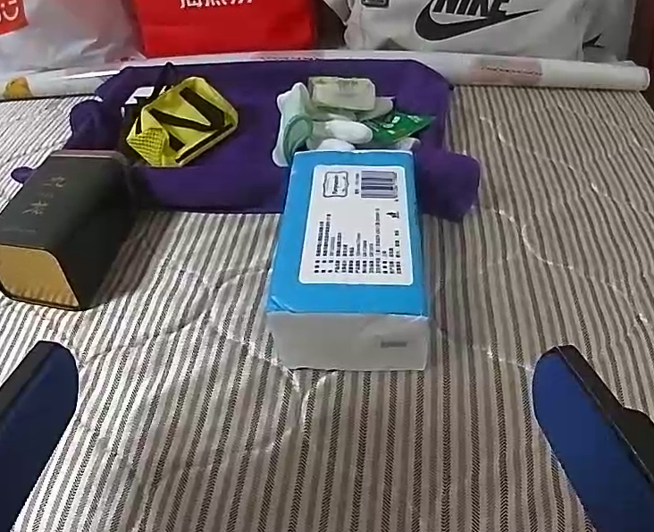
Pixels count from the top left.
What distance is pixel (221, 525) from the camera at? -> approximately 272mm
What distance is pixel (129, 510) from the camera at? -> approximately 276mm
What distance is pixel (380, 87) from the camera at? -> approximately 556mm
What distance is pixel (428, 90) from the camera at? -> approximately 508mm
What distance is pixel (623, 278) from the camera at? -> approximately 376mm
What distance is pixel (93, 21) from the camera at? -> approximately 606mm
